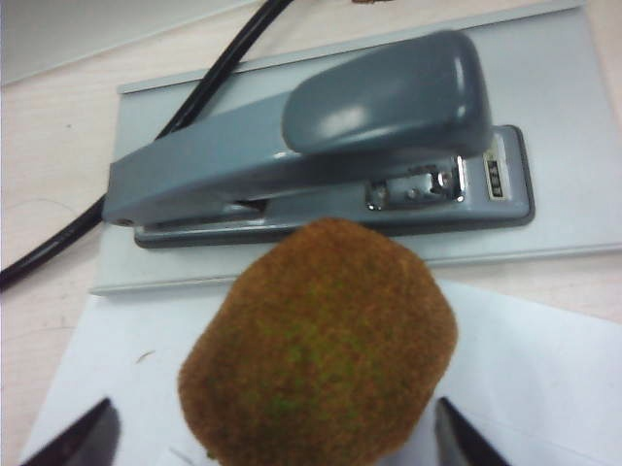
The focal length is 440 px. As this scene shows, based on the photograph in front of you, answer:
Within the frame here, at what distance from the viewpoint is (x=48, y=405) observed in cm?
16.0

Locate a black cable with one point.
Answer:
(201, 95)

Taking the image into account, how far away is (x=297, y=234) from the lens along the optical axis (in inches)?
4.25

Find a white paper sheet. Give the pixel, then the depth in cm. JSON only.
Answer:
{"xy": [544, 368], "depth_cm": 12.5}

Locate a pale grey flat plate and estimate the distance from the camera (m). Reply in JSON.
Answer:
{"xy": [564, 108], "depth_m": 0.142}

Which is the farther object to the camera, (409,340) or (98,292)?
(98,292)

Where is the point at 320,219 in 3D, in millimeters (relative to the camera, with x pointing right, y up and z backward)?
(1, 3, -110)

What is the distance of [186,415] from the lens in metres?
0.099

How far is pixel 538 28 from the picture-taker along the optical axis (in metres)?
0.153

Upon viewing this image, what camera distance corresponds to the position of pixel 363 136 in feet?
0.327

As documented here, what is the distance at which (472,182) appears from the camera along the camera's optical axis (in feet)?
0.438

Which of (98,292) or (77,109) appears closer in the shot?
(98,292)

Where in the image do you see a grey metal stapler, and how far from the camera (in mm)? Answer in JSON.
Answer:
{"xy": [321, 155], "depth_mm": 105}

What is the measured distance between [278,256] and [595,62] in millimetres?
125

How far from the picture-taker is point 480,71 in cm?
9.4

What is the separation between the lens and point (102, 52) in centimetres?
21.0

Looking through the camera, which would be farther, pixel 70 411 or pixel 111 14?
pixel 111 14

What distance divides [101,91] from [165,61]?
3.4cm

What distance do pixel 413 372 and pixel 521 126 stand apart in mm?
92

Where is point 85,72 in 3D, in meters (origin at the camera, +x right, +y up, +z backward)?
(-0.109, 0.075, -0.209)
